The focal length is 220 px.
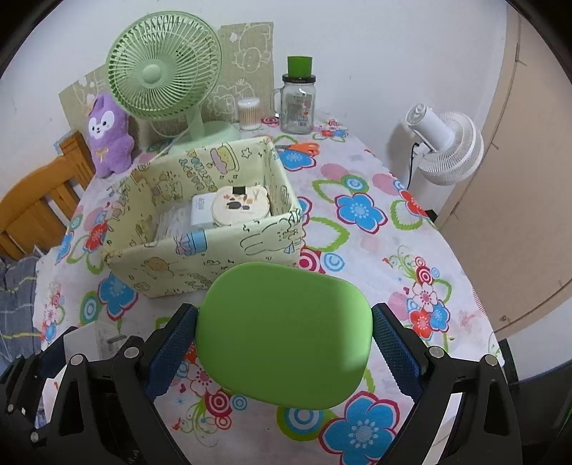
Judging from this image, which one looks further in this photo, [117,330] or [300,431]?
[117,330]

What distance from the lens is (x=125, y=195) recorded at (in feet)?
0.685

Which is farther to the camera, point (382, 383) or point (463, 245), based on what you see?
point (463, 245)

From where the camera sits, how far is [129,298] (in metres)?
0.232

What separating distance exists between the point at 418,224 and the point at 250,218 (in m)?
0.255

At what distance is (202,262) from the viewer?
0.625 feet

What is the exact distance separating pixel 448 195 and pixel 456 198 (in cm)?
11.7

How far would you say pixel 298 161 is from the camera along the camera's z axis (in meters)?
0.394

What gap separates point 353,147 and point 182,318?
46.4 centimetres

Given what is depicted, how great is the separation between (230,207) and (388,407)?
11.52 inches

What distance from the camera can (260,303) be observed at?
0.106m

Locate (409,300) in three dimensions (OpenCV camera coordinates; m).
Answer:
(0.151, 0.067, 0.230)

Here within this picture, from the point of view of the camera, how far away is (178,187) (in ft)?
0.916

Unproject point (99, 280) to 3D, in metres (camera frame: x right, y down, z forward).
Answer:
(-0.281, 0.054, 0.244)

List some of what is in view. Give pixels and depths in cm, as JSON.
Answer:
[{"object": "white floor fan", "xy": [445, 148], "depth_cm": 51.0}, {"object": "green rounded case", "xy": [282, 334], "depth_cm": 9.9}]

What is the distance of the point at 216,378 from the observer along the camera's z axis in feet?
0.301

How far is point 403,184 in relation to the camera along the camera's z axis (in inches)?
27.35
